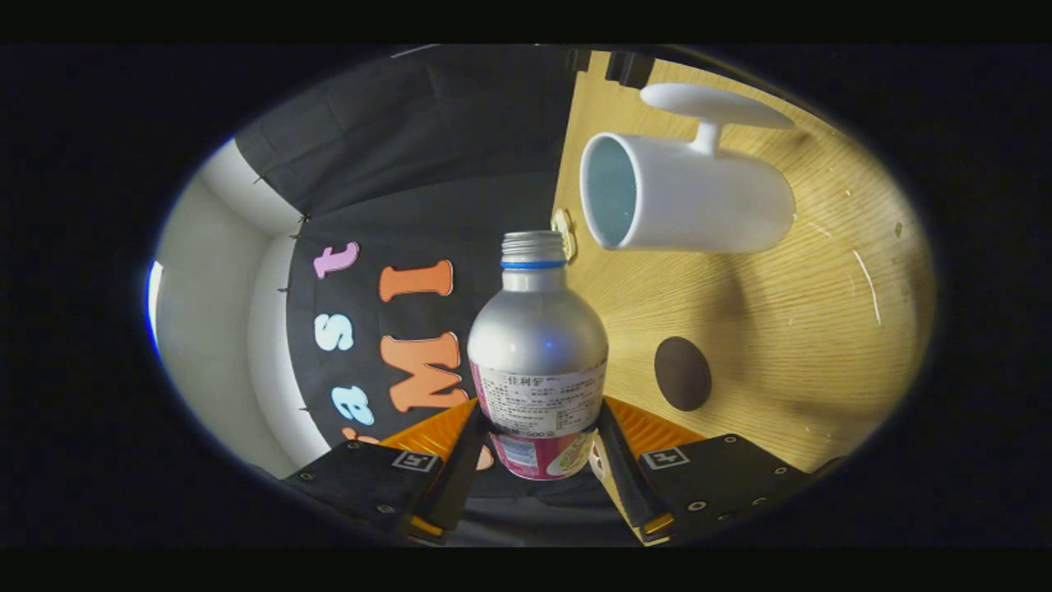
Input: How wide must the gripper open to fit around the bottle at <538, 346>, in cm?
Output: 5.7
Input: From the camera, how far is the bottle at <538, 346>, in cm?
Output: 9.6
